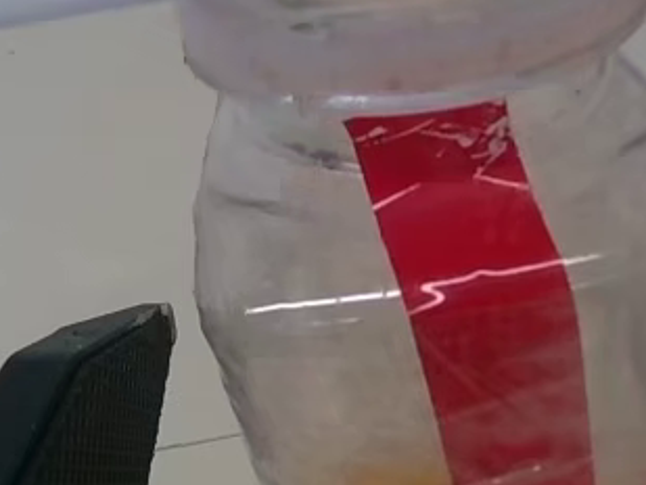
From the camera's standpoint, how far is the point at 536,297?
0.062 m

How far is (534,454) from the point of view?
6.8 cm

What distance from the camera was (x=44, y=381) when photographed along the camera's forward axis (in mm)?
74

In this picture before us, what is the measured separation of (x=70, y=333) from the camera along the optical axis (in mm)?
87

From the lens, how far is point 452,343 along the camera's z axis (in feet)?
0.210

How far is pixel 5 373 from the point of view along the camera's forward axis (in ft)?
0.252
